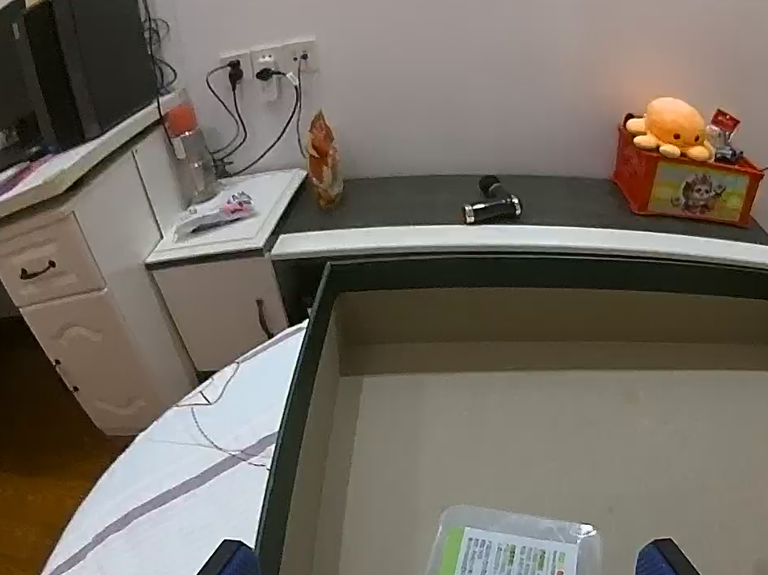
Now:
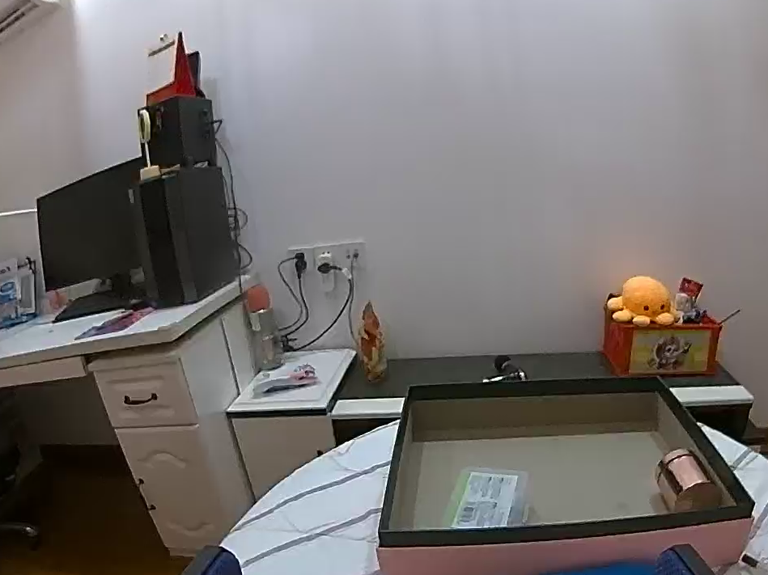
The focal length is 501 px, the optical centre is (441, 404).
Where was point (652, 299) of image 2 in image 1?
[686, 128]
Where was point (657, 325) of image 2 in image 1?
[688, 159]
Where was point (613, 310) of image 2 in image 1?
[634, 134]
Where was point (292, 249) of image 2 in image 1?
[225, 56]
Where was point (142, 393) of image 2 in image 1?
[38, 262]
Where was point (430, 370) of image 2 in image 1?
[397, 193]
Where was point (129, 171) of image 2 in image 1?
[18, 6]
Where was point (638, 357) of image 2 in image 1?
[660, 192]
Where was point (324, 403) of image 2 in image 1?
[261, 242]
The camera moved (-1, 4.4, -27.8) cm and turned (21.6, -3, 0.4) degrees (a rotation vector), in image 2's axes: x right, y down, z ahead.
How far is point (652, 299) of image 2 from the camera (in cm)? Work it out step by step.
Same point in image 1: (686, 128)
Lens distortion: too large to triangulate
Estimated depth ≈ 127.1 cm
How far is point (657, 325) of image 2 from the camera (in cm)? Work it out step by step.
Same point in image 1: (688, 159)
Lens distortion: too large to triangulate
Estimated depth ≈ 128.0 cm
